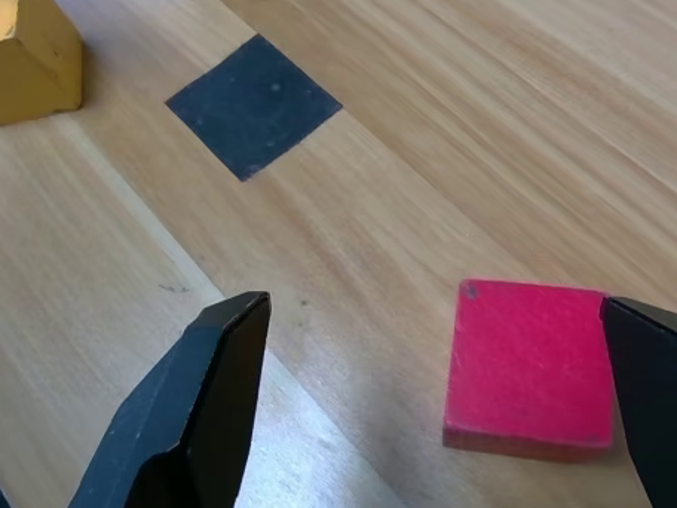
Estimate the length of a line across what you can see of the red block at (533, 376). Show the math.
True size ≈ 4.8 cm
Edge pixels: (526, 456), (543, 285)
Size in pixels = sqrt((543 - 526)^2 + (456 - 285)^2) = 172 px
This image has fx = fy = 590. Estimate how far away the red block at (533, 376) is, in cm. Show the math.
Distance from the camera = focal length * true size / size in pixels = 590 * 4.8 / 172 = 16.5 cm
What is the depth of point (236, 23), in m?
0.250
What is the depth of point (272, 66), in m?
0.238
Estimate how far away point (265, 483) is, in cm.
17.5
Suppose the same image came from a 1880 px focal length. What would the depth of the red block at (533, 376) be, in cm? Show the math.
Distance from the camera = focal length * true size / size in pixels = 1880 * 4.8 / 172 = 52.5 cm
